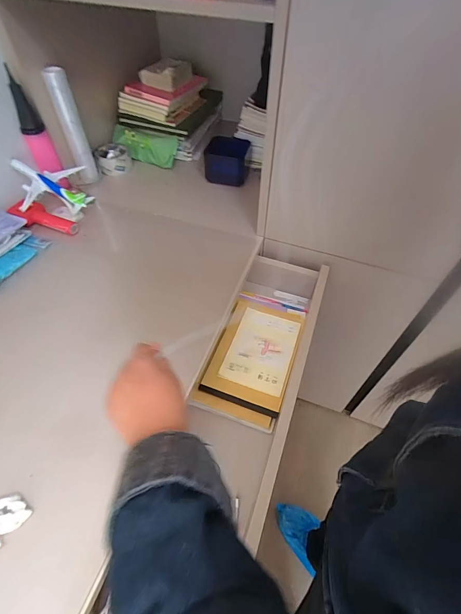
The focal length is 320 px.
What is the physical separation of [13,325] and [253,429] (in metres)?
0.555

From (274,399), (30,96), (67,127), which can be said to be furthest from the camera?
(67,127)

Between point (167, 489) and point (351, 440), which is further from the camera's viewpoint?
point (351, 440)

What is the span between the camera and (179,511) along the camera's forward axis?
0.220m

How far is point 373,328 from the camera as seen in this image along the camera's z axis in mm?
910

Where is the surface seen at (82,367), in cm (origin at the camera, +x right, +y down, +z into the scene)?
(-37.3, 15.2, 83.0)

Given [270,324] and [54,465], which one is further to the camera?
[54,465]

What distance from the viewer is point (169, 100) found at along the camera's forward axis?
0.865 m

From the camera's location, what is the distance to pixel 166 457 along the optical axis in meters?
0.252

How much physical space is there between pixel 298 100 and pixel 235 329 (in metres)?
0.436

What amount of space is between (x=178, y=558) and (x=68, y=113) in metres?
0.877

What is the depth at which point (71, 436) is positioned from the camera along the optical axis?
2.679 feet

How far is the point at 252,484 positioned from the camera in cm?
53.9

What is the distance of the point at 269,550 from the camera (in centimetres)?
102.6

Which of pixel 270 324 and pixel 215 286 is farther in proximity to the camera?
pixel 215 286

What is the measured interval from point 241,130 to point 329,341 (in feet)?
2.196

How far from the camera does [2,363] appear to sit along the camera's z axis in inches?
28.13

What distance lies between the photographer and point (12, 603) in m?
0.585

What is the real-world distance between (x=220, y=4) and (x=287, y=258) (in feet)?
1.540

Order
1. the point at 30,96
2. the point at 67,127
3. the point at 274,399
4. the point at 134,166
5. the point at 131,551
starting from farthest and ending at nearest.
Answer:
1. the point at 134,166
2. the point at 67,127
3. the point at 30,96
4. the point at 274,399
5. the point at 131,551

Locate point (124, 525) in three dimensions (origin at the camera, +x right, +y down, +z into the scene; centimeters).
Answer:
(-7.2, 14.9, 22.6)

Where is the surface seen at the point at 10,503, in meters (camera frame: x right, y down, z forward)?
(-0.271, 0.243, 0.412)

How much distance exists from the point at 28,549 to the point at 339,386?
3.107ft
